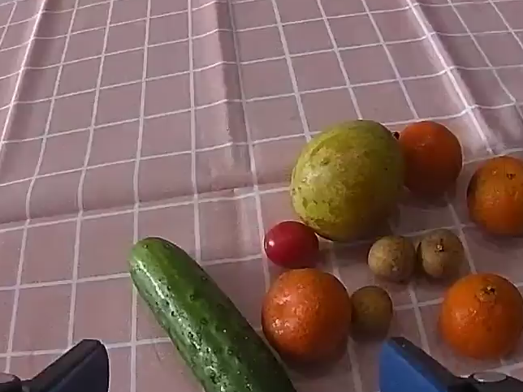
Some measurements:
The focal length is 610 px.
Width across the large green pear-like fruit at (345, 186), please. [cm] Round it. I'd put it at 6 cm.
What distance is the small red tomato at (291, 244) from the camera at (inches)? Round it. Roughly 13 in from the viewpoint.
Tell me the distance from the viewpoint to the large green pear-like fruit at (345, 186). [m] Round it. The camera is 0.30 m from the large green pear-like fruit at (345, 186).
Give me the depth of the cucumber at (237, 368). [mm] It's about 265 mm away.
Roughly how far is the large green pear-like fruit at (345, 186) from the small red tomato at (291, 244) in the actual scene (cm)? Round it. It's about 5 cm.
